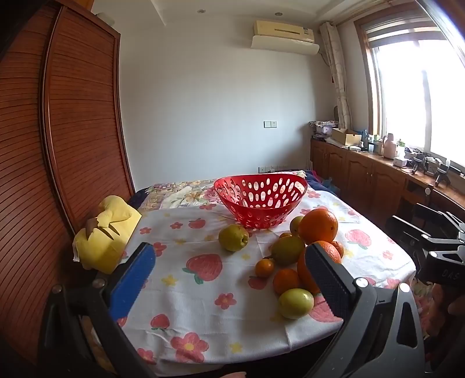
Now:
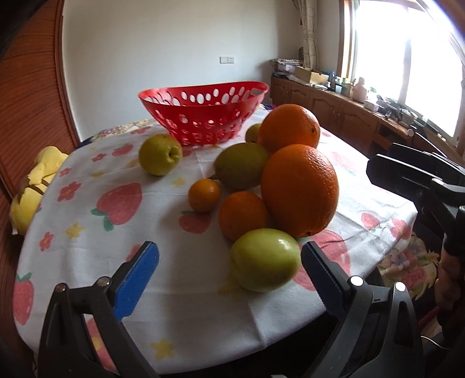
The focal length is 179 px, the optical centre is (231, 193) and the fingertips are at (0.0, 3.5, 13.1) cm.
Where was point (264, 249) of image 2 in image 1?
[295, 298]
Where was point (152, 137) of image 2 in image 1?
[231, 227]
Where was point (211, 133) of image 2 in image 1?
[267, 223]
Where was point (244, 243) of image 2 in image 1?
[286, 295]
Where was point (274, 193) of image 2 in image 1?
[304, 269]
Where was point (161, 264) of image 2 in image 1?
[237, 304]
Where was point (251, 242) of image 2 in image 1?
[289, 294]
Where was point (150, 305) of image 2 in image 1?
[230, 325]
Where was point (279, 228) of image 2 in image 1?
[304, 288]
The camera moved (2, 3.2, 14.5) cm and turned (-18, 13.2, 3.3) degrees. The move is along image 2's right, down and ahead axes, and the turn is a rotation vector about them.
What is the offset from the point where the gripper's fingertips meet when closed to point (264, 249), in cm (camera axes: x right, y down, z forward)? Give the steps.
Same point in image 1: (295, 298)
Lens distortion: too large to triangulate
Depth by eye ≈ 11.3 cm
Right of the camera ≈ 2.2 cm
Down from the camera ≈ 3.7 cm
From the fingertips = (right, down, depth) − fingertips = (2.2, 3.7, 11.3) − (0.0, 3.5, 13.1) = (2.2, 0.2, -1.8) cm
Between the fingers? maybe
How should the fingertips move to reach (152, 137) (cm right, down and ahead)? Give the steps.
Same point in image 1: (231, 227)
Lens distortion: too large to triangulate
Depth by eye ≈ 21.3 cm
Right of the camera ≈ -10.4 cm
Down from the camera ≈ -7.4 cm
From the fingertips = (right, down, depth) − fingertips = (-10.4, -7.4, 21.3) − (0.0, 3.5, 13.1) = (-10.4, -10.9, 8.2) cm
Between the fingers? no
